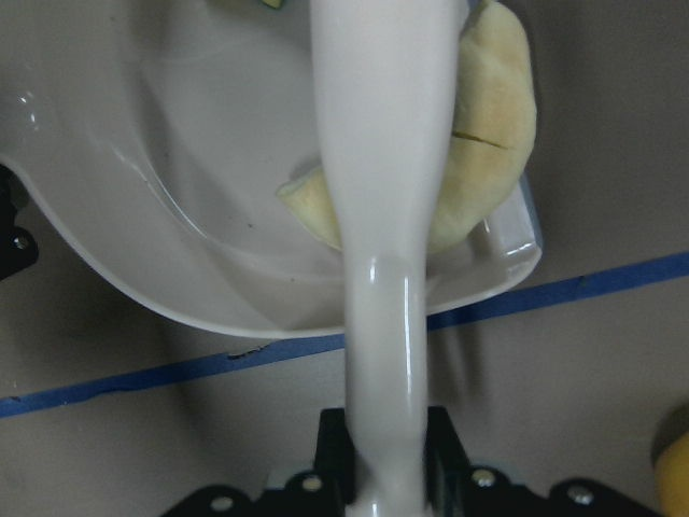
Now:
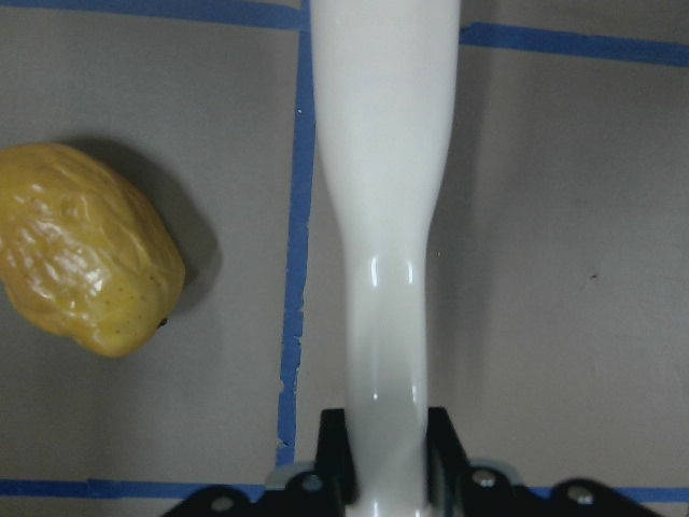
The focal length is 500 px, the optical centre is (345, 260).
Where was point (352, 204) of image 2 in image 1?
moved
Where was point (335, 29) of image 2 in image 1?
moved
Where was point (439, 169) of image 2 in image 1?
moved
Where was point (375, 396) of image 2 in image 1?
moved
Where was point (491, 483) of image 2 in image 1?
on the gripper
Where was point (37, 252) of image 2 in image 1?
out of view
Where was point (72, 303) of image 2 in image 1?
out of view
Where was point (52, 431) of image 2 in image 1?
out of view
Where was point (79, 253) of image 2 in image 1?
out of view
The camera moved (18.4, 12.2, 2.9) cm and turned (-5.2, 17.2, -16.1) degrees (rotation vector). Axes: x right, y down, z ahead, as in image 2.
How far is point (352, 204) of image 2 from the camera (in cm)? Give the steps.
In image 1: it moved, so can't triangulate
Depth ≈ 14.1 cm
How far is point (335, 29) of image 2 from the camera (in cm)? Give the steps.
In image 1: it moved, so can't triangulate
Depth ≈ 13.3 cm
